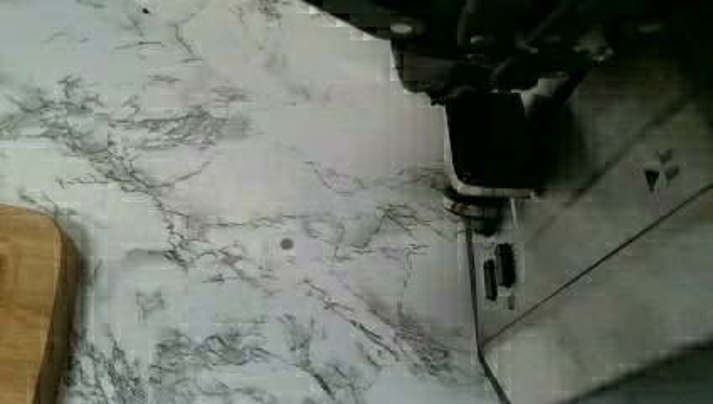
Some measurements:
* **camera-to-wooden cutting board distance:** 8.3 inches.
